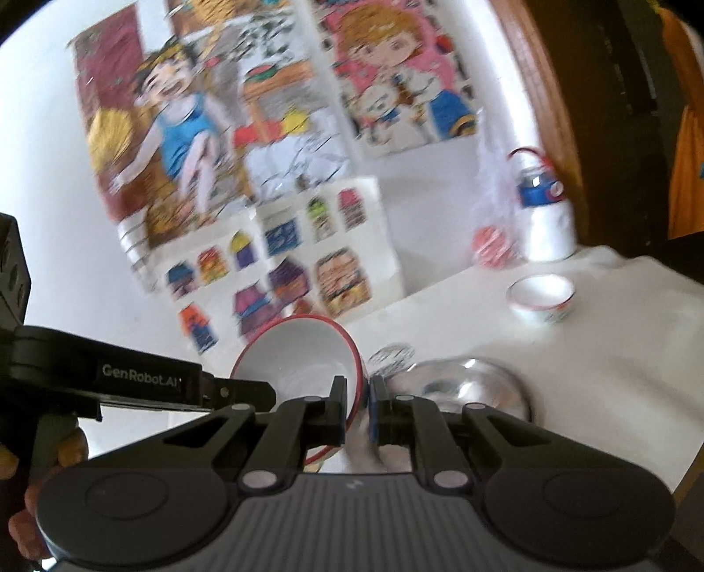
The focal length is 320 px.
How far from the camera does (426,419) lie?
0.085 meters

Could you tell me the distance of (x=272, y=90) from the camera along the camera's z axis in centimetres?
40.7

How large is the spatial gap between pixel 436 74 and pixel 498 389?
1.754 feet

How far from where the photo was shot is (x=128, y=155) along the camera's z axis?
0.361 m

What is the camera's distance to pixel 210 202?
43.3 centimetres

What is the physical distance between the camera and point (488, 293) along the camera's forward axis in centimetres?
48.0

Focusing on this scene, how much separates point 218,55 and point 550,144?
0.593m

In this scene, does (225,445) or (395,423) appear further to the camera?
(395,423)

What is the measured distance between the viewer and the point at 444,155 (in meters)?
0.521

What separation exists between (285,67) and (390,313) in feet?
1.439

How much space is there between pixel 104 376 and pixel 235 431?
0.062 metres

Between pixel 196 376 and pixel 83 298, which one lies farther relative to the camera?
pixel 83 298

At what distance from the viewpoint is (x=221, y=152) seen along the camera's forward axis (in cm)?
41.5

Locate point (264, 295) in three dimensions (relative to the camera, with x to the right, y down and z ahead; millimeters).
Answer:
(-143, -15, 498)

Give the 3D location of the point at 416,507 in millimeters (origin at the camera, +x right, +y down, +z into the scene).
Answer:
(10, 35, 48)

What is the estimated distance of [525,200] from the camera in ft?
1.518

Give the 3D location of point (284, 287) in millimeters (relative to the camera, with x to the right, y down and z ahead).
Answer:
(-112, -29, 504)

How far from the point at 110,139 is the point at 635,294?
78.9cm

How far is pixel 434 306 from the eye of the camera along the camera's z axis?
1.654 feet

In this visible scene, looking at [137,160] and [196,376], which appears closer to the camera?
[196,376]

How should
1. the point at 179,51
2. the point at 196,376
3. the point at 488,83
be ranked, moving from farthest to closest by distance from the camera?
the point at 488,83 → the point at 179,51 → the point at 196,376

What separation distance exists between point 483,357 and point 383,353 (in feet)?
0.455

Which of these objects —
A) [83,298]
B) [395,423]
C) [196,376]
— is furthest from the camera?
[83,298]
